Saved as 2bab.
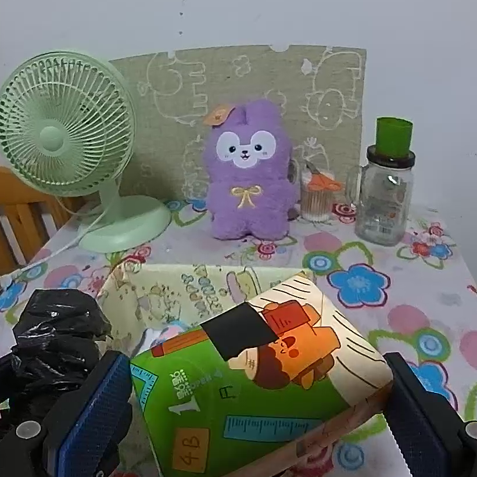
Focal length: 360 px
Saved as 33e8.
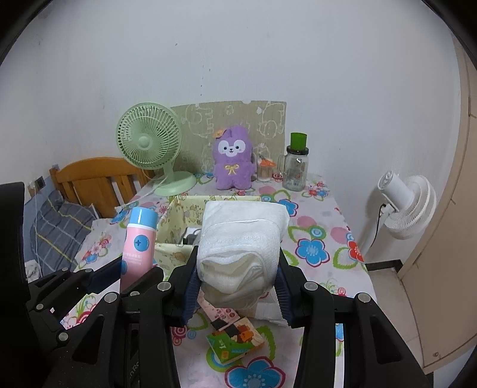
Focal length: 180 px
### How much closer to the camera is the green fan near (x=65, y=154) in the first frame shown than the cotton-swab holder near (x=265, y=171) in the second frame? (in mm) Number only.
228

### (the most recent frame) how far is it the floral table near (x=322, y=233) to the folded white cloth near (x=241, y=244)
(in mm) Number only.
392

